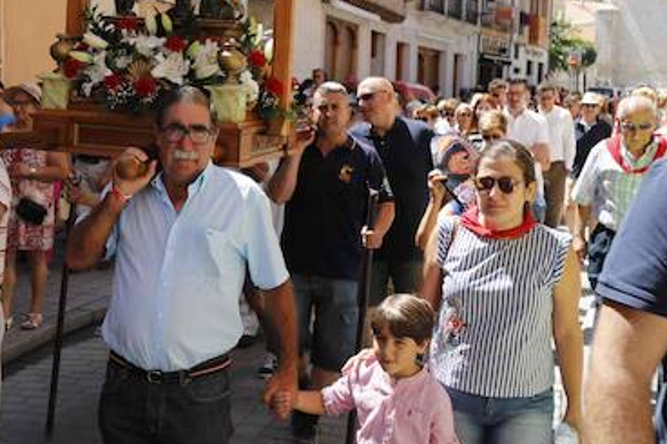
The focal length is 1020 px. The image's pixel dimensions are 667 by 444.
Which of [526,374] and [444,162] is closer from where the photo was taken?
[526,374]

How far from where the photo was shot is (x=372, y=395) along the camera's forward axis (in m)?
3.72

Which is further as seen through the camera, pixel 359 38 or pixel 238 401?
pixel 359 38

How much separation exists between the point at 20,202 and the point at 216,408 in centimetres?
202

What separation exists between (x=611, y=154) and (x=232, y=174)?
11.9 ft

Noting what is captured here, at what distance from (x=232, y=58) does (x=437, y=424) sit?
2.18 meters

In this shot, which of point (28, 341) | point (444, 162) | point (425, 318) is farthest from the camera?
point (28, 341)

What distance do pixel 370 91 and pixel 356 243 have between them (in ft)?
3.42

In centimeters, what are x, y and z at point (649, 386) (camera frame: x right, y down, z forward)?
(63, 33, 223)

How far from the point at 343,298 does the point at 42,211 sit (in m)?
1.95

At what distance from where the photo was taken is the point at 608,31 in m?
59.4

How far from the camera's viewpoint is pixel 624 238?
229 cm

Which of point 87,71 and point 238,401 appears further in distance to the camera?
point 238,401

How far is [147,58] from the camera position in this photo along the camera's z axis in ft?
16.5

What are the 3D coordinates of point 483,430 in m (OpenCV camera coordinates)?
(0.52, 0.74, 3.84)

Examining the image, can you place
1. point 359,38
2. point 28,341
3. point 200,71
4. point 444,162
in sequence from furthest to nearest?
1. point 359,38
2. point 28,341
3. point 444,162
4. point 200,71

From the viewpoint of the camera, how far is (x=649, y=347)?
222 centimetres

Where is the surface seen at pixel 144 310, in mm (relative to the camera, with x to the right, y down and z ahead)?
(-679, 317, 3634)

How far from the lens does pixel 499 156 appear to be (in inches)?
151

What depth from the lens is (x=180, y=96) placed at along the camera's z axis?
3.74 metres

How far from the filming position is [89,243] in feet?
12.4

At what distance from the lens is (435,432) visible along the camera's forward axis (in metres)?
3.65

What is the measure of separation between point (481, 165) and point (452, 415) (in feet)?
2.96
